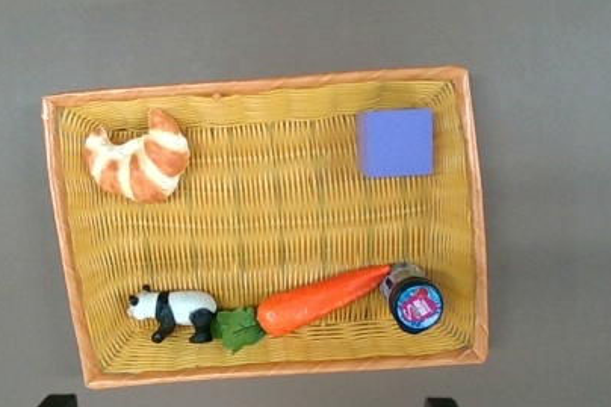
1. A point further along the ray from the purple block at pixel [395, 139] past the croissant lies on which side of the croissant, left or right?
left
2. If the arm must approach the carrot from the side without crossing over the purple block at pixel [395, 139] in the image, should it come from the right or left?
left
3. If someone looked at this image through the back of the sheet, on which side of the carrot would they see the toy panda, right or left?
right
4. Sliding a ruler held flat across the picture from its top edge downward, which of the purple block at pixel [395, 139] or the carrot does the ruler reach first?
the purple block
